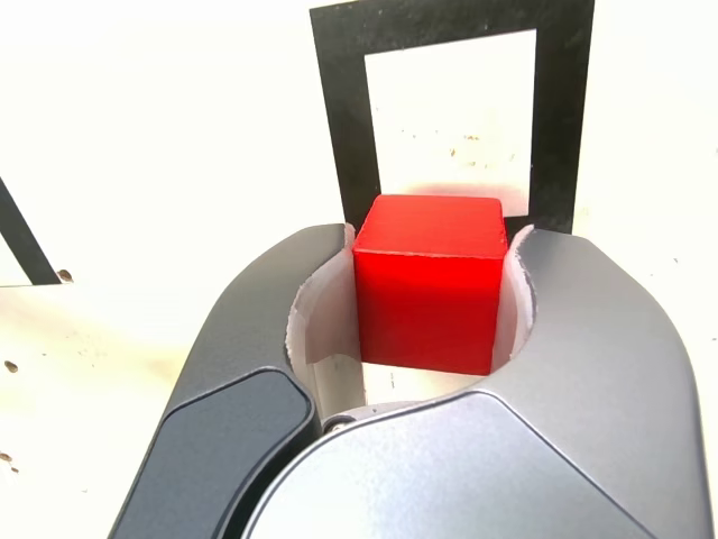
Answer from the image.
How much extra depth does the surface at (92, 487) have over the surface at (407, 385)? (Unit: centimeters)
11.1 cm

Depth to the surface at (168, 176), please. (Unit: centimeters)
20.2 cm

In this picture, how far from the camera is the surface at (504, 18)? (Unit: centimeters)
15.2 cm

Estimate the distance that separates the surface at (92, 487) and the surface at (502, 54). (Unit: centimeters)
42.0 cm

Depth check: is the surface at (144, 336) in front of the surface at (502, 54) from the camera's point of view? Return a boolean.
false

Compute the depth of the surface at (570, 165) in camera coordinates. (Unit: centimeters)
17.3 cm

